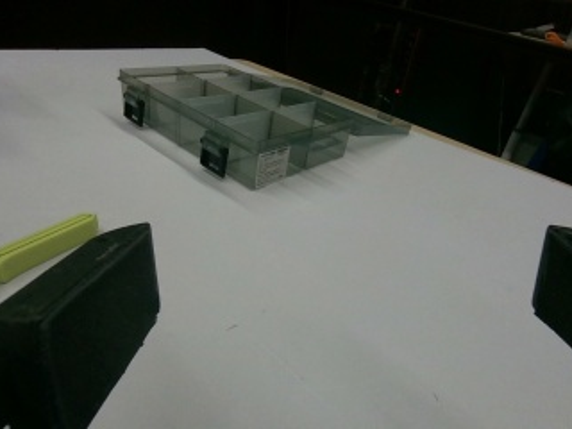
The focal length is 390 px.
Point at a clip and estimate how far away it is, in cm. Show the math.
Pixel: (29, 251)
Edge pixels: (25, 239), (38, 264)
Apparent span = √((38 − 25)² + (264 − 239)²) = 28 px
Physical span ≈ 1.4 cm
Depth = focal length × physical span / apparent span = 390 × 1.4 / 28 = 19.5 cm
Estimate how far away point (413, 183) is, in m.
0.368
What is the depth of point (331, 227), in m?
0.277
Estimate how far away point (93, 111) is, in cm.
38.1
